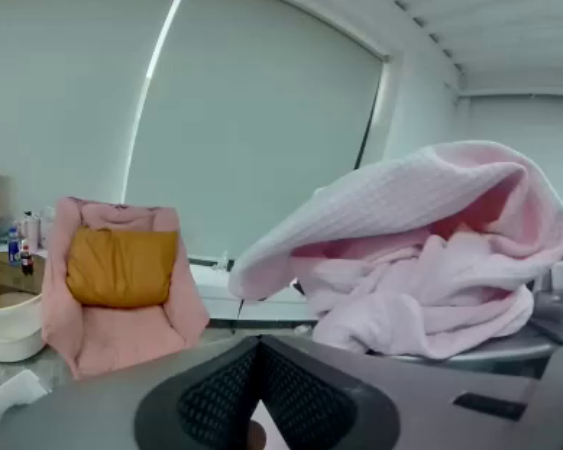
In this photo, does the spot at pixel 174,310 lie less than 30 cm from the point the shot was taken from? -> no
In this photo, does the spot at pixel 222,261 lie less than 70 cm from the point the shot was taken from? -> no
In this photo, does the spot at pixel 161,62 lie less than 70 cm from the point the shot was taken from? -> no
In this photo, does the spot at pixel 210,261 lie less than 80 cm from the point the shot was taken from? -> no
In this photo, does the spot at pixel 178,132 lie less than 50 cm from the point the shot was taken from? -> no
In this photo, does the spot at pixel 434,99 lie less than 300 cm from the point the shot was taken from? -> yes
